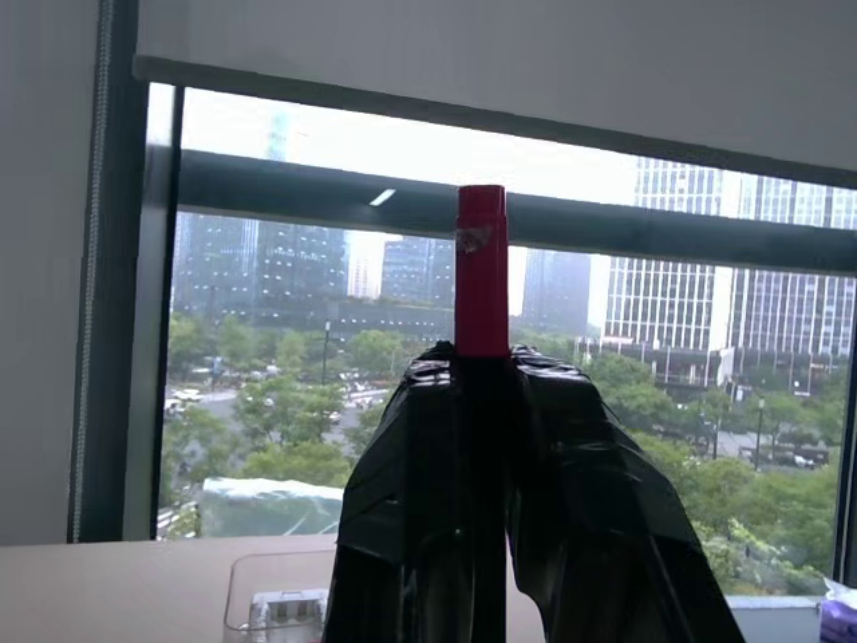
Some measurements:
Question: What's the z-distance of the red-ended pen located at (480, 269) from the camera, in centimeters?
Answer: 9.1

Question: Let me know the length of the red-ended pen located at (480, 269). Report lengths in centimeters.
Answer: 3.0

